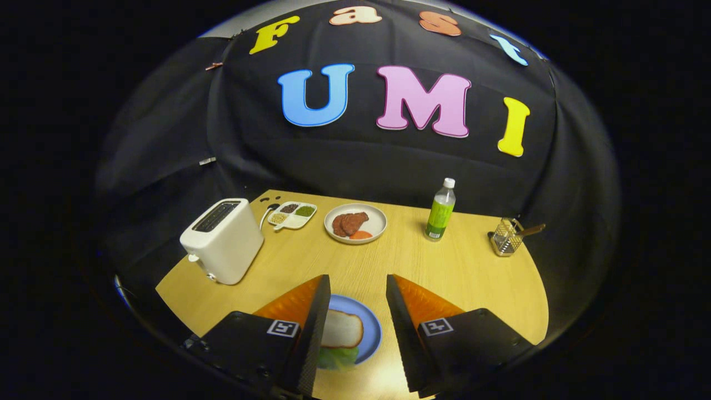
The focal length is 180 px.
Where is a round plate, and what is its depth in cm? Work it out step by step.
Position in the image: (374, 225)
Edge pixels: (324, 223), (386, 223)
Apparent size = 386 - 324 = 62 px
Physical size: about 20.2 cm
Distance from the camera = focal length * physical size / apparent size = 180 * 20.2 / 62 = 58.6 cm
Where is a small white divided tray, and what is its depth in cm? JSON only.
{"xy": [295, 221], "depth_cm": 59.2}
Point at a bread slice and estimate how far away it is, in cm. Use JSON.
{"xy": [344, 324], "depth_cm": 26.8}
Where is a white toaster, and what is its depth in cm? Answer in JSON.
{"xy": [223, 238], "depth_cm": 31.3}
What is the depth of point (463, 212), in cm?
74.1
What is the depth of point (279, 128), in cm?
67.9
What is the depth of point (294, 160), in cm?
76.1
